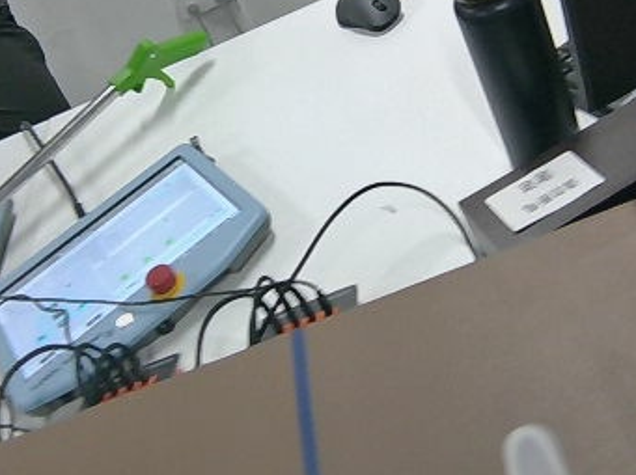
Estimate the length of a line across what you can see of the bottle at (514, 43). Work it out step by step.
Real size ≈ 6.4 cm
Opposite edges: (472, 57), (548, 32)
Size in pixels = √((548 - 472)² + (57 - 32)²) = 80 px
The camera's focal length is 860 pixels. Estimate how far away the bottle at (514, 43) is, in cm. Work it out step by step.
Depth = focal length × real size / size in pixels = 860 × 6.4 / 80 = 68.8 cm
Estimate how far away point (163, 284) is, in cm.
80.2
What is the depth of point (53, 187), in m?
1.123
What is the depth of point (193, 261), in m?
0.832
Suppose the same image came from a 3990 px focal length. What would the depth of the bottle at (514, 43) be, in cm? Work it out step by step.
Depth = focal length × real size / size in pixels = 3990 × 6.4 / 80 = 319.2 cm
